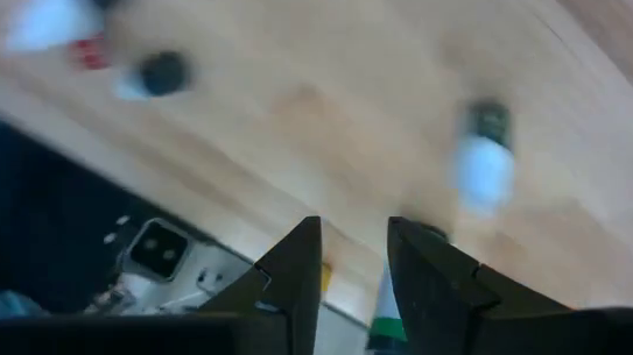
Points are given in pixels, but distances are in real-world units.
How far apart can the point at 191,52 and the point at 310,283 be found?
14.1 cm

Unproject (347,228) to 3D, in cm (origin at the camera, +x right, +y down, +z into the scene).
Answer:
(2.1, 3.5, 25.7)

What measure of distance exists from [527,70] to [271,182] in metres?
0.158

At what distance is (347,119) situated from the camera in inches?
6.95

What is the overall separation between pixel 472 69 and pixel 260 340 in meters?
0.128

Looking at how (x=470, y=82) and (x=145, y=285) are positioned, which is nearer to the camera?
(x=470, y=82)

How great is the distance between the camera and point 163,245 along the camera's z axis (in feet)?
1.081

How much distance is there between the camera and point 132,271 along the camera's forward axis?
0.320m

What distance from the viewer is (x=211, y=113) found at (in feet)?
0.682

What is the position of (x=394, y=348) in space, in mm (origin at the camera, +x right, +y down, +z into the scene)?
(37, 80, 177)

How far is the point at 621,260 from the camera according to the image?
0.617 ft

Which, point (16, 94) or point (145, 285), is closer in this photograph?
point (16, 94)

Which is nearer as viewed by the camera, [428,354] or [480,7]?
[428,354]

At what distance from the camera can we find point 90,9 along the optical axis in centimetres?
14.5

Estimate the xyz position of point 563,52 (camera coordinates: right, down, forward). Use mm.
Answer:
(80, -40, 119)

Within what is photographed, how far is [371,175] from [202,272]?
0.209 m

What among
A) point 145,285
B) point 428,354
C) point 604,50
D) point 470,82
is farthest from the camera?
point 145,285

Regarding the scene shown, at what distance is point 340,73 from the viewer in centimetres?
15.7

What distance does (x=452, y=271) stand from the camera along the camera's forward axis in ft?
0.239

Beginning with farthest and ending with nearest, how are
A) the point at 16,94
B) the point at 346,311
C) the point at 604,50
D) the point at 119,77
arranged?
the point at 346,311 → the point at 16,94 → the point at 119,77 → the point at 604,50

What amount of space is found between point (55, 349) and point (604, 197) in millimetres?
195

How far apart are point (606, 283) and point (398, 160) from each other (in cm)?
14.2

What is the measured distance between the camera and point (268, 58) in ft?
0.538
